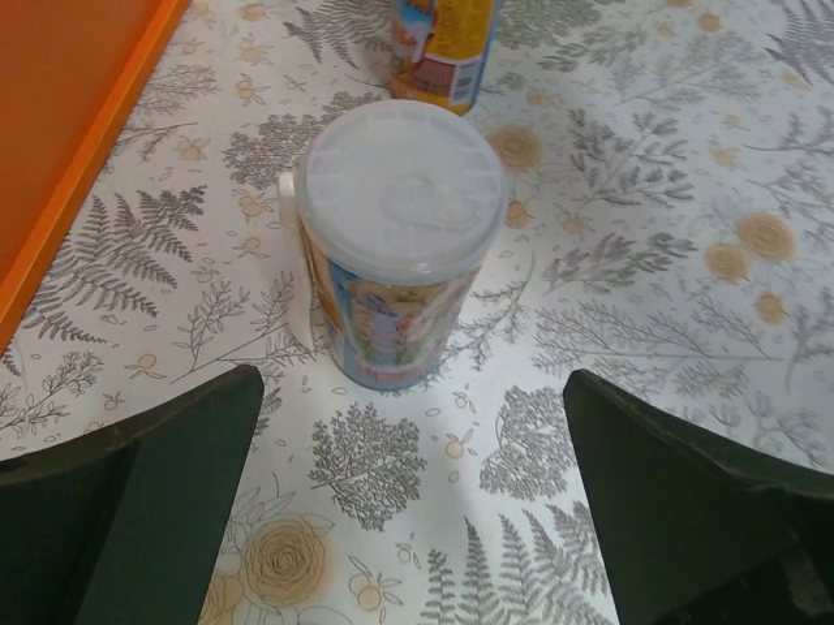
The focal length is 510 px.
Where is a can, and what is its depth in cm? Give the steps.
Location: (441, 38)
Edges: (393, 55), (487, 57)
Size in the image = sqrt((487 - 393)^2 + (57 - 55)^2) = 94 px
True size: about 5.9 cm
Depth = focal length * true size / size in the image = 510 * 5.9 / 94 = 32.0 cm
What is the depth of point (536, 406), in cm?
28.0
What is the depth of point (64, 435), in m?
0.251
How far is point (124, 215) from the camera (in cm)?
30.1
